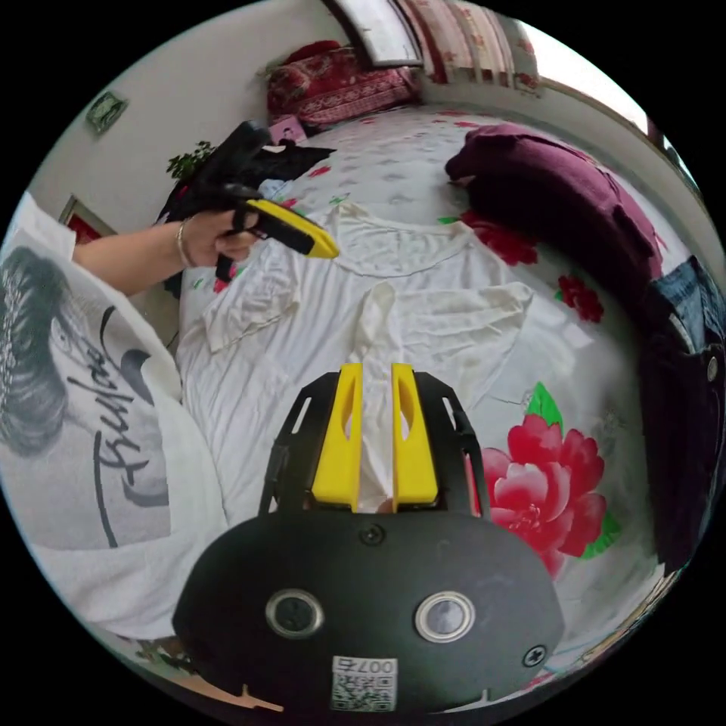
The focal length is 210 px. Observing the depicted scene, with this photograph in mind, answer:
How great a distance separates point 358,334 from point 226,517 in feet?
1.235

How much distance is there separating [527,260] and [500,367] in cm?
21.2

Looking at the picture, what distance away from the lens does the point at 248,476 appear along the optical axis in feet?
0.901

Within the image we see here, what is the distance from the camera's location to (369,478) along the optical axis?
0.228m

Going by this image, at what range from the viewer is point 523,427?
0.206 m

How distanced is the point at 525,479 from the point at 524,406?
0.290 ft

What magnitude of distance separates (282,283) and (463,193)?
44.9cm

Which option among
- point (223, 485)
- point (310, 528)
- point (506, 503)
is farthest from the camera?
point (223, 485)

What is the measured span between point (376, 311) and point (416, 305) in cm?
5.8

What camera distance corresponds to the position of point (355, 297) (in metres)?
0.321

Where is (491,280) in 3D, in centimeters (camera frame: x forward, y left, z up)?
(27.2, -19.3, 13.6)

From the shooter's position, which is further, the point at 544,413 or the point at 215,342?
the point at 215,342

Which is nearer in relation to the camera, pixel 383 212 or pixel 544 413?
pixel 544 413

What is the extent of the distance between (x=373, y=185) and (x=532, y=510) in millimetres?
736

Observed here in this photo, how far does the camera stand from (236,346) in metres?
0.361

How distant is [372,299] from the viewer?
31.0 cm

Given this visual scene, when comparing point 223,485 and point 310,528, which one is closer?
point 310,528

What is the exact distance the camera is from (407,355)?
0.268 meters

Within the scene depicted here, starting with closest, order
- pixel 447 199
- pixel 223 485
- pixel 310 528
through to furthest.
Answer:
pixel 310 528, pixel 223 485, pixel 447 199

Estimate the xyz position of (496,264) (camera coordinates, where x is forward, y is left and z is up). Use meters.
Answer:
(0.277, -0.212, 0.170)

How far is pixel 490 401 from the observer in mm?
226

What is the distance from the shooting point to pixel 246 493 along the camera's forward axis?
26.7cm

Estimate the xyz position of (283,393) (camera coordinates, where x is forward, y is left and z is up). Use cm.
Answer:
(29.9, 11.7, -3.3)
